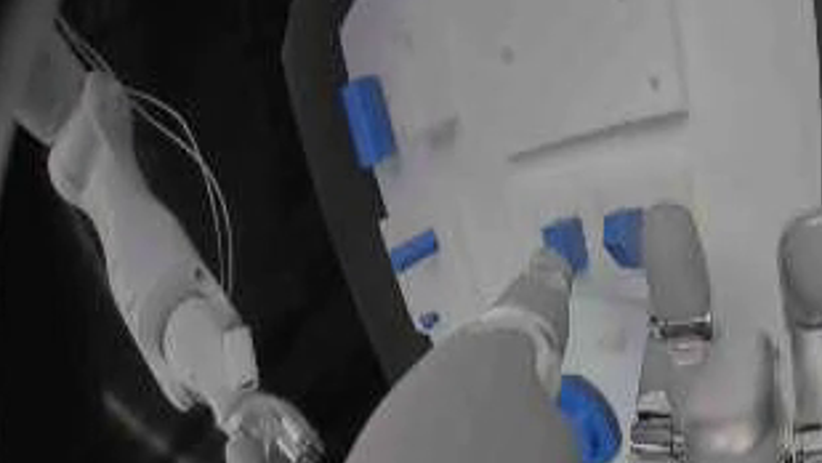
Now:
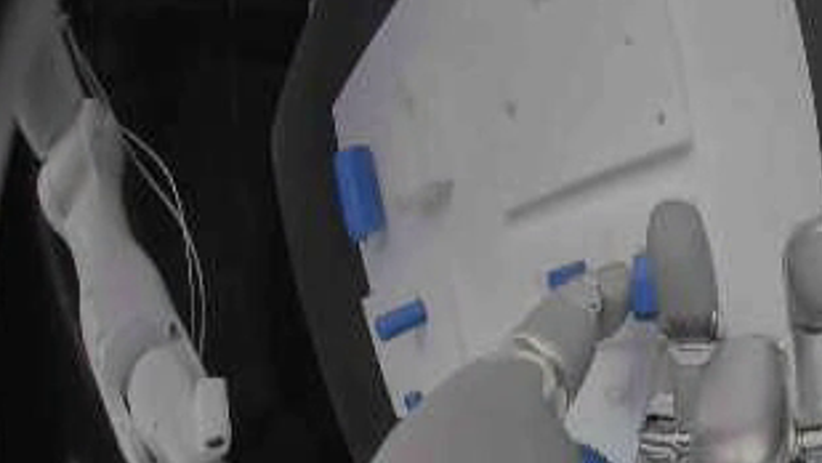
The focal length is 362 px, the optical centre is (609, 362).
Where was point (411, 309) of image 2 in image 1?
[424, 239]
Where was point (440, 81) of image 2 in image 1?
[439, 20]
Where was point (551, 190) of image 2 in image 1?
[549, 143]
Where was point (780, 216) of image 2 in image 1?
[779, 191]
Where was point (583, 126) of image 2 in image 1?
[579, 82]
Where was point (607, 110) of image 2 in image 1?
[602, 68]
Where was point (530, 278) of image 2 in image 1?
[533, 224]
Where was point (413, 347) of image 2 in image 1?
[428, 273]
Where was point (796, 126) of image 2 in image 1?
[801, 106]
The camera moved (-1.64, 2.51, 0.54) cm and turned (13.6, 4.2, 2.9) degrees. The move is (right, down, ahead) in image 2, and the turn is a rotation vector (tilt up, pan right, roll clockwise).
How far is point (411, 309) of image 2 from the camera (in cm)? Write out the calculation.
In image 1: (424, 239)
Lens distortion: too large to triangulate
Depth by eye ~ 23.7 cm
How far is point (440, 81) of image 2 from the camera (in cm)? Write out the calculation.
In image 1: (439, 20)
Lens distortion: too large to triangulate
Depth by eye ~ 18.9 cm
